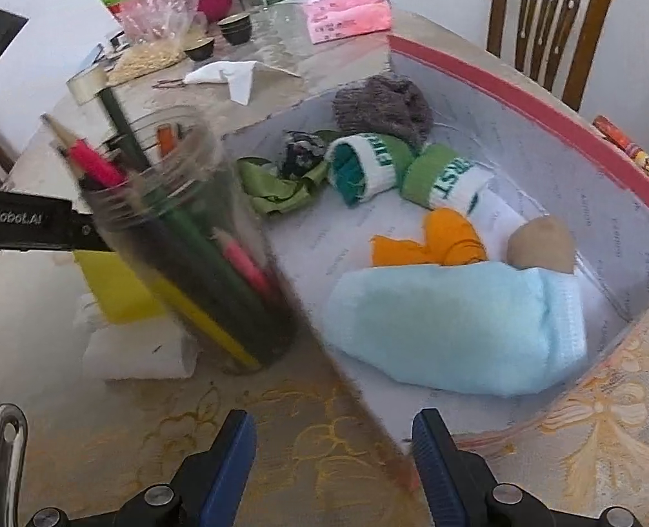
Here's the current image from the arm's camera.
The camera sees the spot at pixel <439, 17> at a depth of 115.1 centimeters.
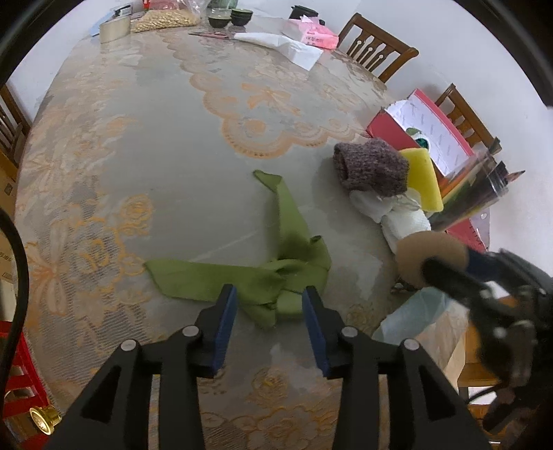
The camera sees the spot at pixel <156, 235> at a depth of 13.9 centimeters.
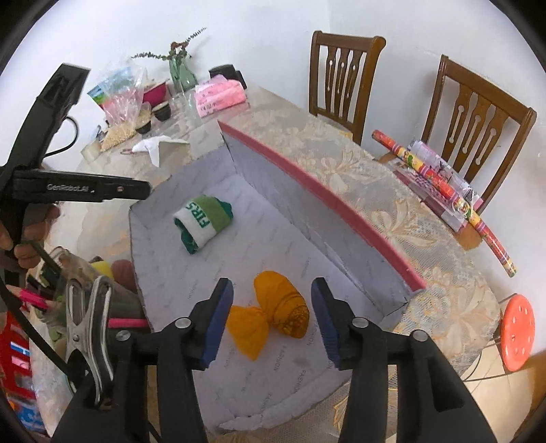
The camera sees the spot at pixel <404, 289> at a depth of 10.4 centimeters.
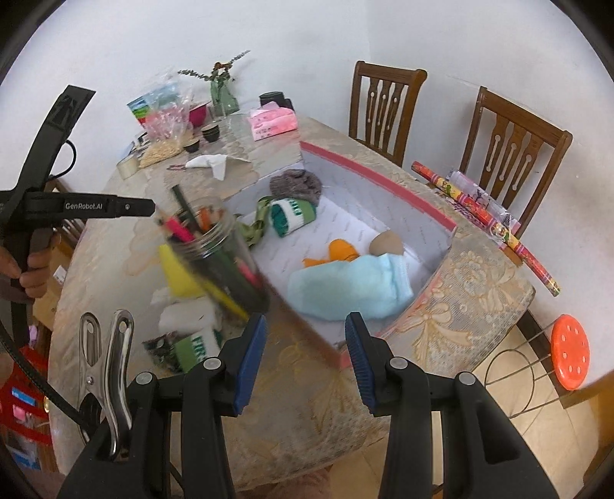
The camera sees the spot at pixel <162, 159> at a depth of 65.1 centimeters.
